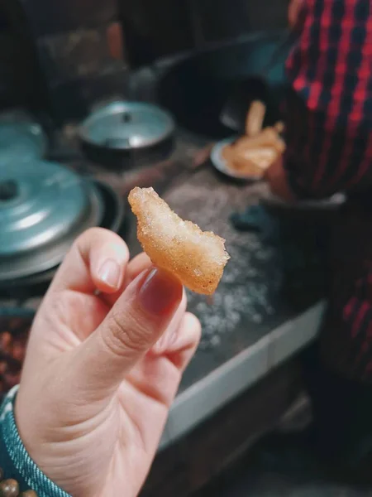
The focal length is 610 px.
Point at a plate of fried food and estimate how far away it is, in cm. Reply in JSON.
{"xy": [250, 147], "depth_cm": 161.3}
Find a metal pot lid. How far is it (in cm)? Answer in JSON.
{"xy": [127, 126], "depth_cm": 169.0}
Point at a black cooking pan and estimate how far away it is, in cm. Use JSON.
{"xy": [217, 82], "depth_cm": 172.4}
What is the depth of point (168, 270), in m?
0.863
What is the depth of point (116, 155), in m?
1.644
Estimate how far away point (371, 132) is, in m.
1.127
